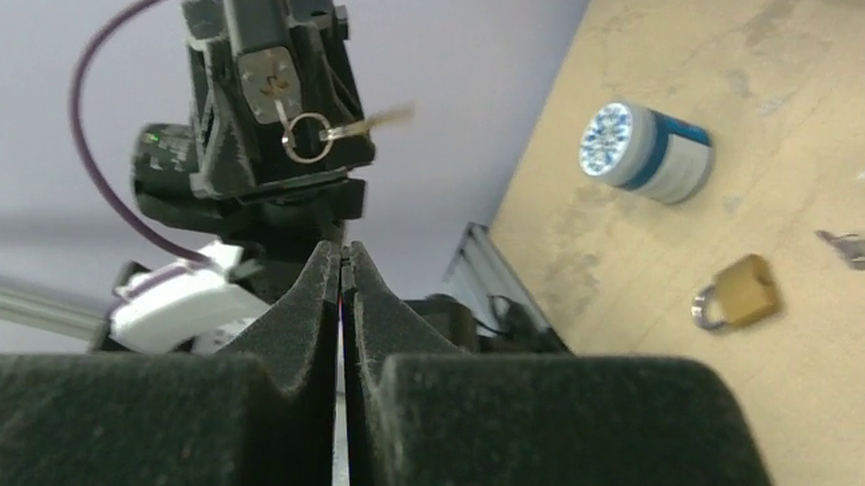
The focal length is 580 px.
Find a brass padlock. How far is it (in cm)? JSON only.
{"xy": [743, 289], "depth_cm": 35.3}
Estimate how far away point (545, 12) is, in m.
0.705
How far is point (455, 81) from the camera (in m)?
0.730
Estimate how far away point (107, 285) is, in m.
0.801
